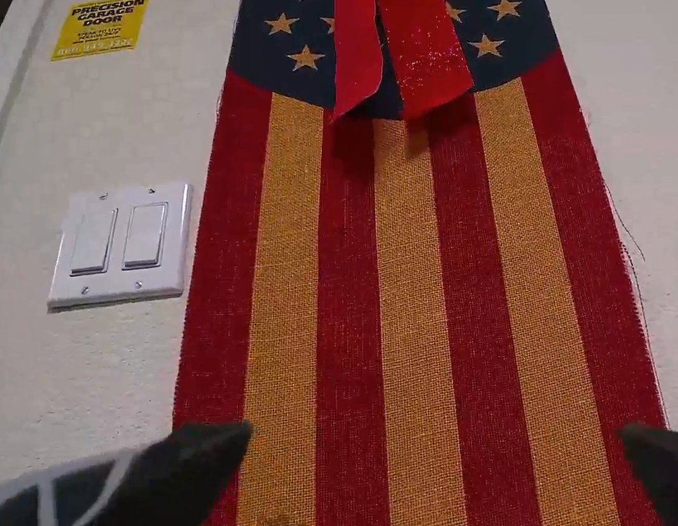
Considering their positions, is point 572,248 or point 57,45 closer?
point 572,248

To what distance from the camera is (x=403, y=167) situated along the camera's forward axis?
0.530 m

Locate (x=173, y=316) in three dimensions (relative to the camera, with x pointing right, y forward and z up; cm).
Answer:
(-13.1, 49.6, -4.2)

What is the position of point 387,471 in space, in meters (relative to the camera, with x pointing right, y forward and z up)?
(0.030, 0.405, -0.139)

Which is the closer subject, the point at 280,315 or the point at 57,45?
the point at 280,315

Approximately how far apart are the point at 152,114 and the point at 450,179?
306 mm

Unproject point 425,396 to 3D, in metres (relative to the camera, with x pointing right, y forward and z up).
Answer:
(0.059, 0.428, -0.094)

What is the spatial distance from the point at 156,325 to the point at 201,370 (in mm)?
73

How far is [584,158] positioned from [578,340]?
0.174 m

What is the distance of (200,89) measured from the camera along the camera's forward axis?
630 mm

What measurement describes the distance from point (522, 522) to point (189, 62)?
21.39 inches

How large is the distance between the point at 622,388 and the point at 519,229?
5.92 inches

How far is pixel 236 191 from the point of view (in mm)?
537

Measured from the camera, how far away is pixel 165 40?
2.236 ft

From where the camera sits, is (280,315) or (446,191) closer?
(280,315)

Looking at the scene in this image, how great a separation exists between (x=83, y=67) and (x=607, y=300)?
1.925 ft

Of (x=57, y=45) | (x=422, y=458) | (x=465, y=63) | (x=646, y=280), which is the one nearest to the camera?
(x=422, y=458)

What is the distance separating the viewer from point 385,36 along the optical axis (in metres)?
0.618

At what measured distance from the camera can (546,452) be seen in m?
0.394

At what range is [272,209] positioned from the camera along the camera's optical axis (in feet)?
1.735

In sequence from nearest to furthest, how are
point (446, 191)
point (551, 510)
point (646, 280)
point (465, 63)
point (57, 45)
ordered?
1. point (551, 510)
2. point (646, 280)
3. point (446, 191)
4. point (465, 63)
5. point (57, 45)

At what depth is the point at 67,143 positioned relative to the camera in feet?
2.028

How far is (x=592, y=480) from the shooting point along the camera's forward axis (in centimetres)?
37.9
